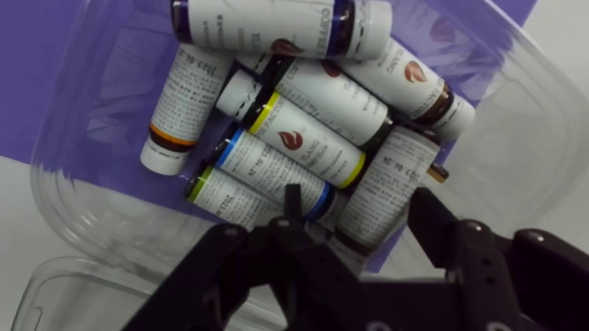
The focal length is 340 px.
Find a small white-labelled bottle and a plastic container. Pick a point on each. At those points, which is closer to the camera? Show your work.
Small white-labelled bottle: at (320, 29), depth ≈ 12.0 cm
Plastic container: at (115, 208), depth ≈ 19.4 cm
Depths: 12.0 < 19.4
Answer: small white-labelled bottle
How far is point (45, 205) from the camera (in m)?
0.192
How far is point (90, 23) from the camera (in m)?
0.157
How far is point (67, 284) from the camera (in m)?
0.214
